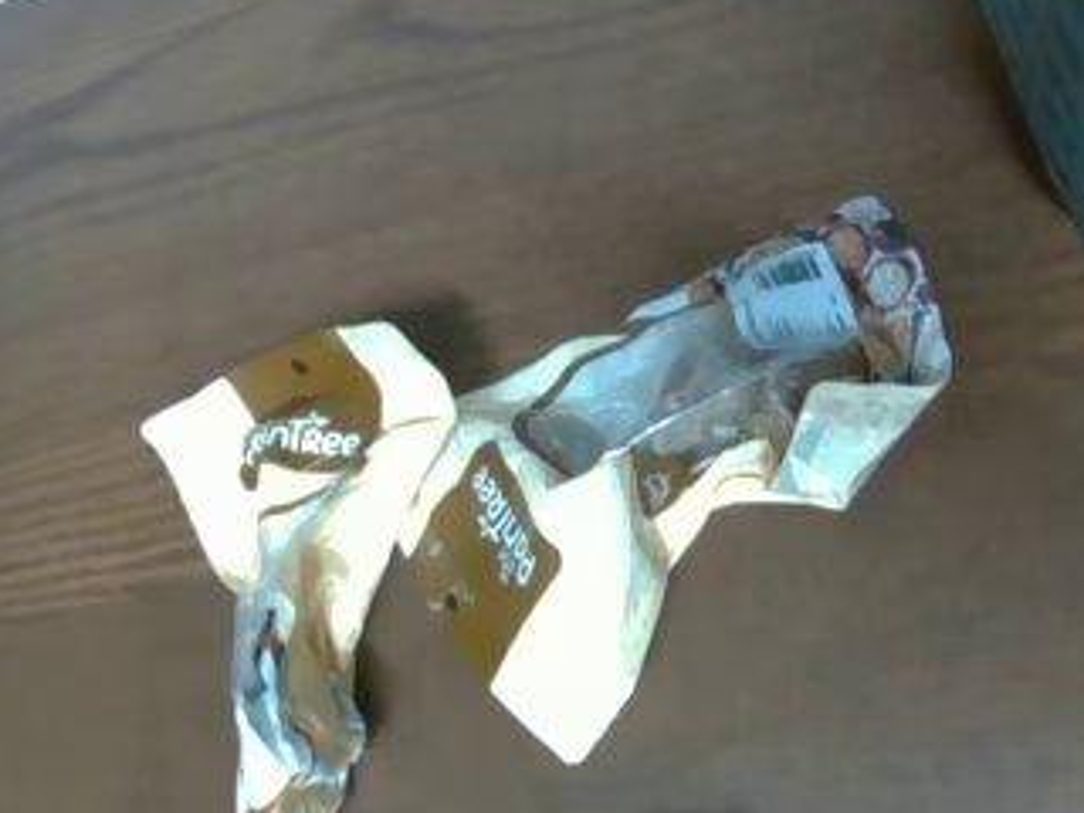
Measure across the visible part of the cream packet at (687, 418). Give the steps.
Physical span ≈ 21.9 cm
Edge pixels: (457, 640), (892, 222)
Span in pixels = √((892 - 457)² + (640 - 222)²) = 603 px
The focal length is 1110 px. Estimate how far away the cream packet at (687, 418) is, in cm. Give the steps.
Distance from the camera = focal length × physical span / span in pixels = 1110 × 21.9 / 603 = 40.3 cm
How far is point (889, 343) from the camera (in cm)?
37.1
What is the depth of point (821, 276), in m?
0.392
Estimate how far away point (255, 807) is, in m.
0.382
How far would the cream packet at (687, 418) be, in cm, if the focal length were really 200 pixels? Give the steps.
Distance from the camera = focal length × physical span / span in pixels = 200 × 21.9 / 603 = 7.3 cm
